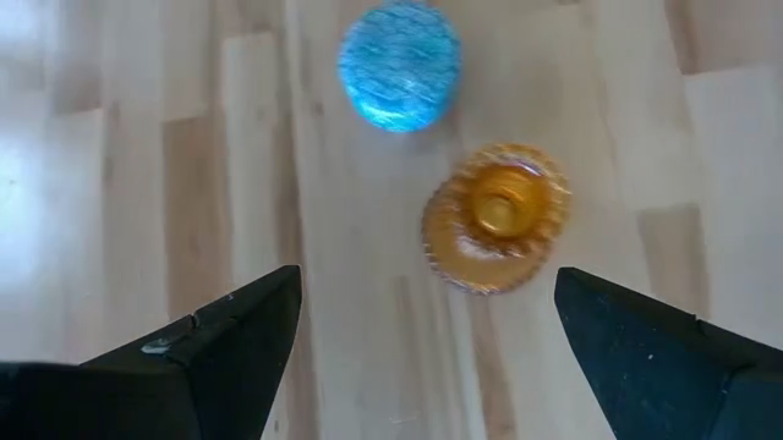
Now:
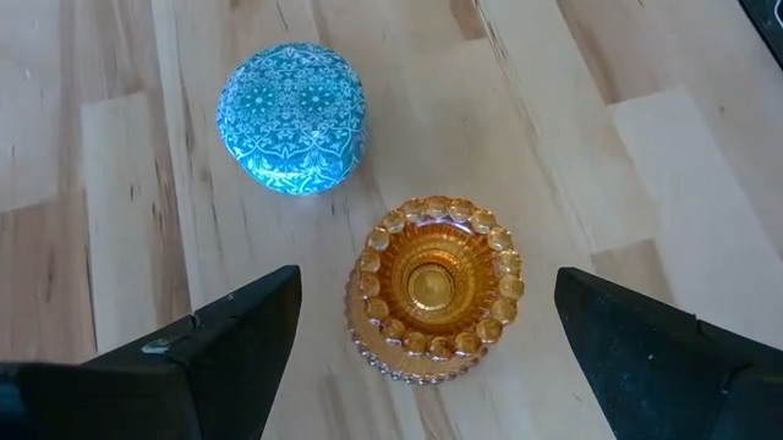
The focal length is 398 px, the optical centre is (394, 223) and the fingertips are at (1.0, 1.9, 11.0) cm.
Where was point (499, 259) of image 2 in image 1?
[554, 195]
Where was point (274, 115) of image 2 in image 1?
[387, 64]
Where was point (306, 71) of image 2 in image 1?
[416, 28]
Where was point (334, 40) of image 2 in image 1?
[441, 1]
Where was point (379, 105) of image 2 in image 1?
[473, 60]
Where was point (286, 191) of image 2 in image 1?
[386, 127]
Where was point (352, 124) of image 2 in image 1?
[449, 78]
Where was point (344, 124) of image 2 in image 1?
[442, 77]
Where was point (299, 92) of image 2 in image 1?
[408, 46]
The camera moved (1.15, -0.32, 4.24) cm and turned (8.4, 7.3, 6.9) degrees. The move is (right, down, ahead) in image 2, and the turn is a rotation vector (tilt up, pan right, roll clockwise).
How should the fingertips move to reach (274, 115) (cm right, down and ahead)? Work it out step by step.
Match in image 1: (387, 64)
Lens distortion: small
Without the rotation = (387, 64) rotated by (-8.4, -7.3, -6.9) degrees = (322, 132)
Parallax in x = 322 − 274 = 48 px
Pixels from centre = 322 − 394 = -72 px
Depth = (focal length × move right − pixels from centre × move ahead) ÷ parallax = (398 × 1.15 − (-72) × 4.24) ÷ 48 = (457.7 − (-305.28)) ÷ 48 = 762.98 ÷ 48 = 15.9 cm
Right of the camera = (x − centre x) × depth ÷ focal length = (274 − 394) × 15.9 ÷ 398 = -4.8 cm
Down from the camera = (y − centre y) × depth ÷ focal length = (115 − 223) × 15.9 ÷ 398 = -4.3 cm
From the fingertips = (right, down, depth) − fingertips = (-4.8, -4.3, 15.9) − (1.0, 1.9, 11.0) = (-5.8, -6.2, 4.9) cm
Is that point where the fingertips would close? no
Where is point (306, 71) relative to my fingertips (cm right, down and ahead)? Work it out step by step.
Match in image 1: (416, 28)
Lens distortion: small
Without the rotation = (416, 28) rotated by (-8.4, -7.3, -6.9) degrees = (346, 97)
Parallax in x = 346 − 306 = 40 px
Pixels from centre = 346 − 394 = -48 px
Depth = (focal length × move right − pixels from centre × move ahead) ÷ parallax = (398 × 1.15 − (-48) × 4.24) ÷ 40 = (457.7 − (-203.52)) ÷ 40 = 661.22 ÷ 40 = 16.5 cm
Right of the camera = (x − centre x) × depth ÷ focal length = (306 − 394) × 16.5 ÷ 398 = -3.6 cm
Down from the camera = (y − centre y) × depth ÷ focal length = (71 − 223) × 16.5 ÷ 398 = -6.3 cm
From the fingertips = (right, down, depth) − fingertips = (-3.6, -6.3, 16.5) − (1.0, 1.9, 11.0) = (-4.6, -8.2, 5.5) cm
Is that point where the fingertips would close? no
